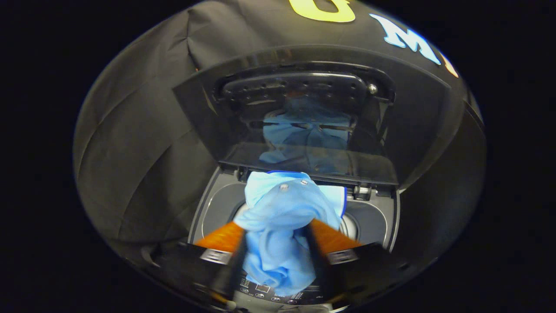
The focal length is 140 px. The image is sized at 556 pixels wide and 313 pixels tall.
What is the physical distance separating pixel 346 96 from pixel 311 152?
0.330ft

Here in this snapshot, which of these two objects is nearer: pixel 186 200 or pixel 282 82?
pixel 282 82

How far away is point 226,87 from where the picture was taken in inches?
5.20

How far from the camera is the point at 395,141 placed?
0.130m

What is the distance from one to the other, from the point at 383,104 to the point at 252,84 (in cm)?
13.4

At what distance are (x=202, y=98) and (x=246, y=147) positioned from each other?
0.112 meters

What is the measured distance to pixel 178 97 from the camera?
15.8cm

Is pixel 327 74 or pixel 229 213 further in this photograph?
pixel 229 213

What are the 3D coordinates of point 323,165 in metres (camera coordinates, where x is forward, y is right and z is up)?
(0.206, 0.062, -0.005)

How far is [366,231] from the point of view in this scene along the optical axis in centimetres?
18.1

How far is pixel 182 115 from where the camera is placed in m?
0.482

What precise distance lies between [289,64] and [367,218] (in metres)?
0.268

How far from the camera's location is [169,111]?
1.371 feet

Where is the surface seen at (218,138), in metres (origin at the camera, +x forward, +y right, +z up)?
(0.223, -0.108, 0.047)

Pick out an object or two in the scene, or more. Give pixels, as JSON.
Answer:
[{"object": "light blue garment", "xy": [282, 208]}, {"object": "control panel", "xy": [265, 293]}]

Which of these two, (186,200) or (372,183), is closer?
(372,183)

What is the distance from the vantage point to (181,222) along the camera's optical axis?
0.625m

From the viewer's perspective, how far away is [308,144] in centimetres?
18.0
